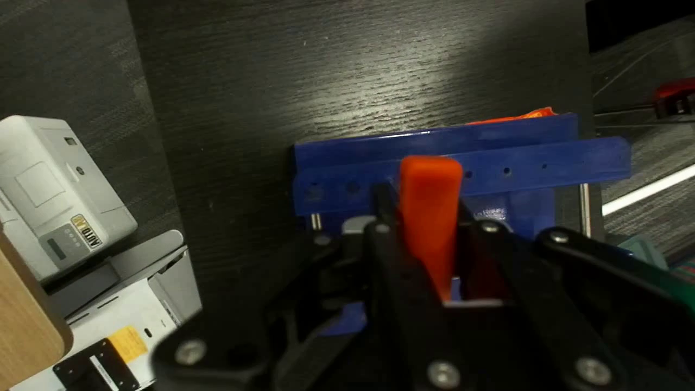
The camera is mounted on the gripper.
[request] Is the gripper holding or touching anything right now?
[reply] It seems to have an orange piece between its black fingers, over the blue parts.
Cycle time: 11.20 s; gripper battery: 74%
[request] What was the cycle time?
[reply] 11.20 s
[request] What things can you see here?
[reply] A dark wood-grain surface, blue flat pieces with holes, an orange block-like piece, white devices on the left, and a black gripper.
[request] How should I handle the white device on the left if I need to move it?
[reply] Lift it gently with both hands.
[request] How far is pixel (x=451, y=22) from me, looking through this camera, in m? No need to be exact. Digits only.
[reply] 0.29
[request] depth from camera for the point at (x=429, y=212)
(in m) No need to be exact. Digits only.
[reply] 0.14
